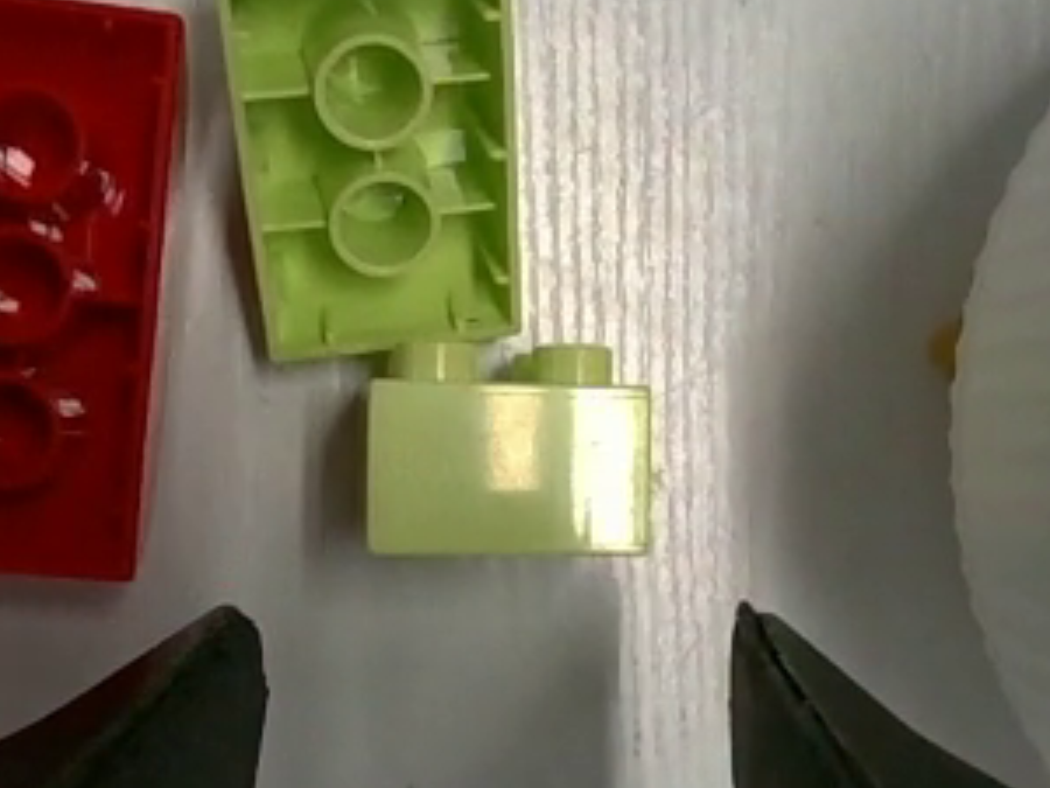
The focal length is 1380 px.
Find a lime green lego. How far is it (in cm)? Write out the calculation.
Position in the image: (365, 22)
Edges: (238, 144), (514, 124)
Apparent size = √((514 − 238)² + (144 − 124)²) = 277 px
Real size ≈ 3.2 cm
Distance from the camera = focal length × real size / apparent size = 1380 × 3.2 / 277 = 15.9 cm
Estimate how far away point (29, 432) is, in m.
0.152
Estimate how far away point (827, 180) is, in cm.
18.8
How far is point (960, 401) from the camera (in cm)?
16.5
